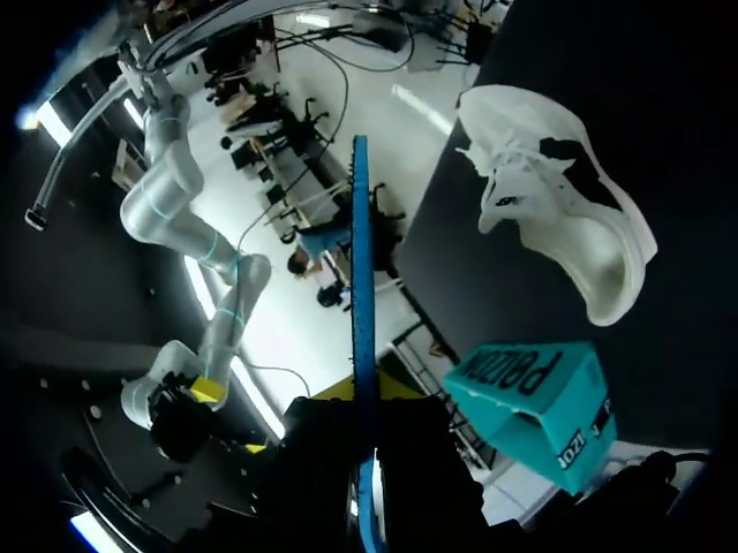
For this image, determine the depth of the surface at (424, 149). 1.43m.
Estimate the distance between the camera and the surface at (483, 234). 0.40m.
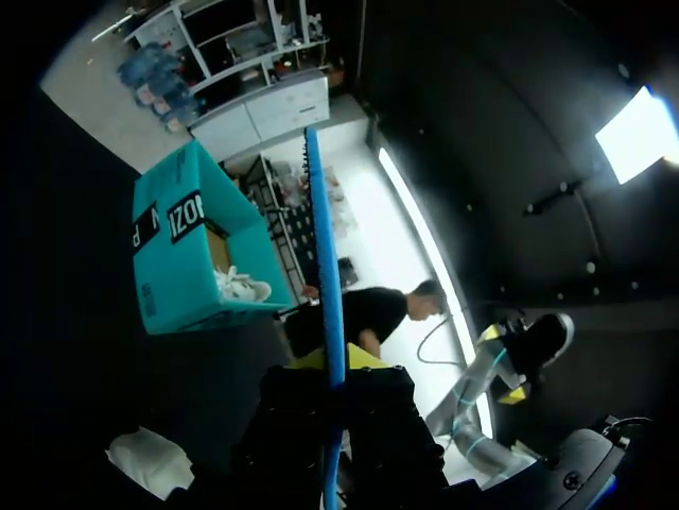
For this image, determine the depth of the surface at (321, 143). 3.39m.
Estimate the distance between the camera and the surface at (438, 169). 3.17m.
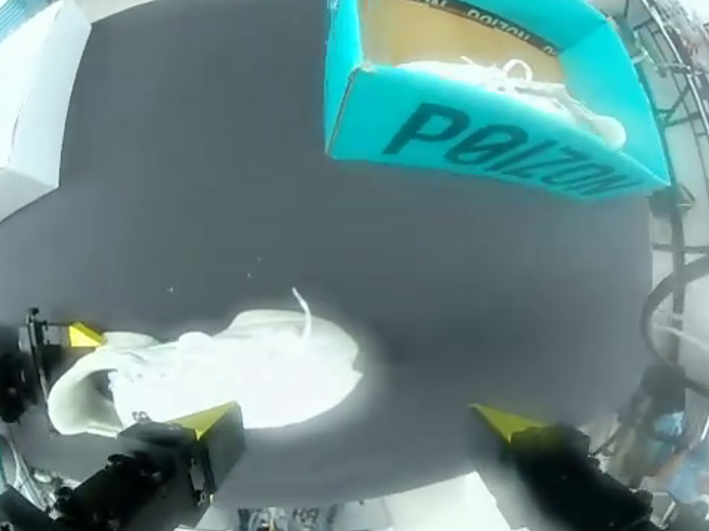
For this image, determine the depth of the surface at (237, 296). 0.29m.
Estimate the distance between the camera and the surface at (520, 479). 0.06m.
